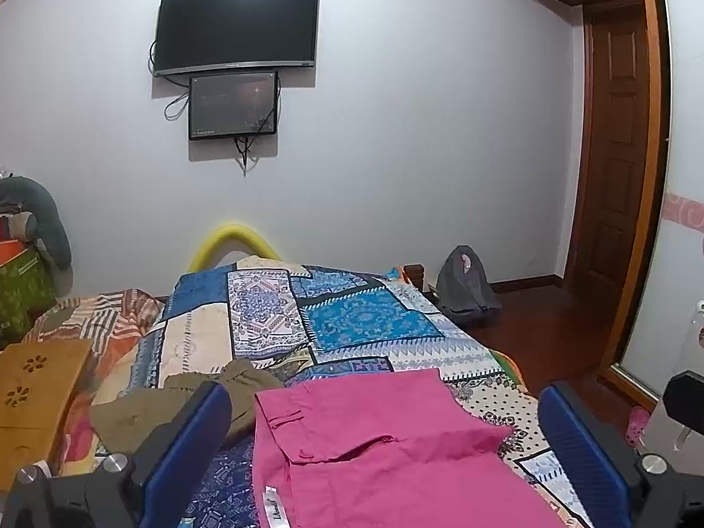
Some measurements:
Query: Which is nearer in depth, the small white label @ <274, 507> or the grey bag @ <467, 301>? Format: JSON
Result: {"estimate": "small white label"}
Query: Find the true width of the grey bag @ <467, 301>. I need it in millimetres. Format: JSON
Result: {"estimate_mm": 277}
